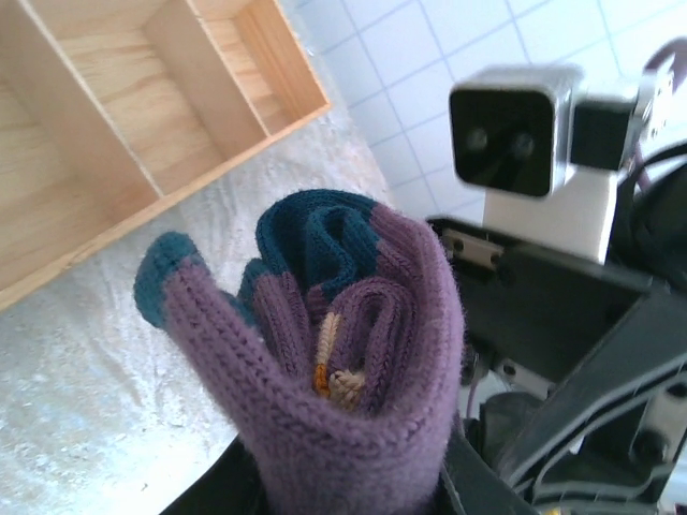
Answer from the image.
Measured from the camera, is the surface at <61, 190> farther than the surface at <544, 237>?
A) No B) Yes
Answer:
B) Yes
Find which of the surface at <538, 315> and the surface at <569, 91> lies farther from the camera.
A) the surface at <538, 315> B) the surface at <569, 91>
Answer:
A) the surface at <538, 315>
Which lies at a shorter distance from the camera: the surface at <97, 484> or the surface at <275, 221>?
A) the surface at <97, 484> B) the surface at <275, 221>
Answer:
B) the surface at <275, 221>
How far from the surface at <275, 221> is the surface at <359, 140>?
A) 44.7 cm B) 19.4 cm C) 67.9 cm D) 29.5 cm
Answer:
A) 44.7 cm
